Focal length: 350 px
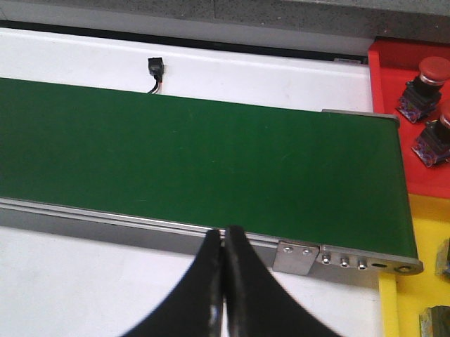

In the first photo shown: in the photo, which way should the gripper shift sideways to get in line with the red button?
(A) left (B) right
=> (B)
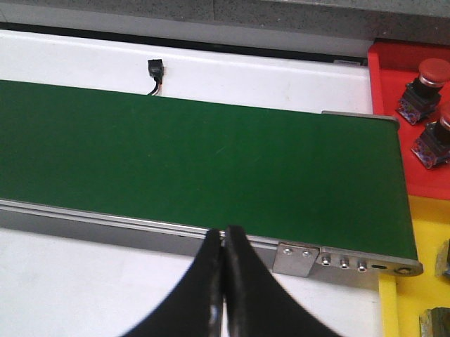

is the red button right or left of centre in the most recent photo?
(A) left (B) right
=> (B)
